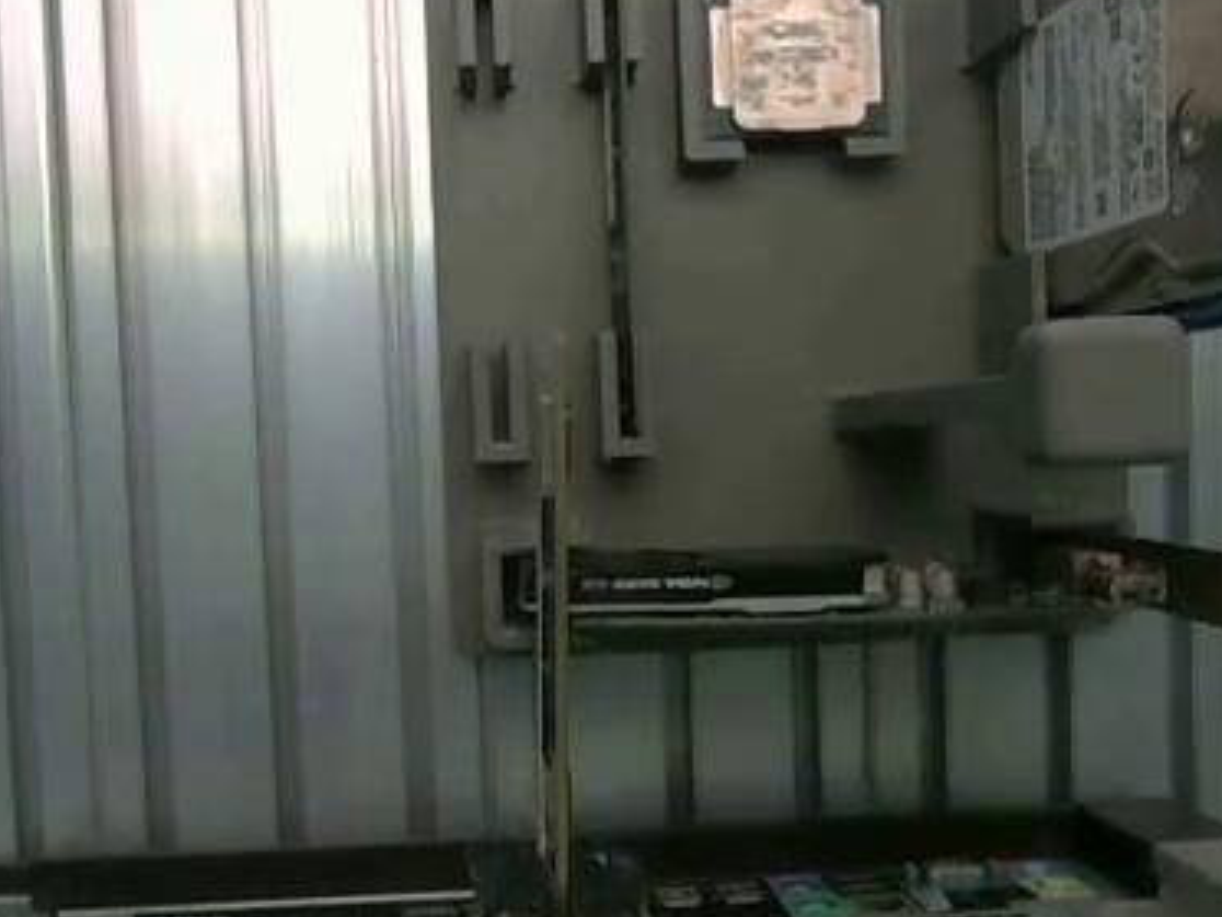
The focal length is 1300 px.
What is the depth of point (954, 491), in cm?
39.0
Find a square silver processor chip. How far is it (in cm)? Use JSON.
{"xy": [793, 41], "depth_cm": 36.9}
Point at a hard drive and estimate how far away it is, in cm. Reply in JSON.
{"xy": [1203, 169], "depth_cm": 27.9}
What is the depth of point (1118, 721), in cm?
40.2
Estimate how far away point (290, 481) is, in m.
0.39
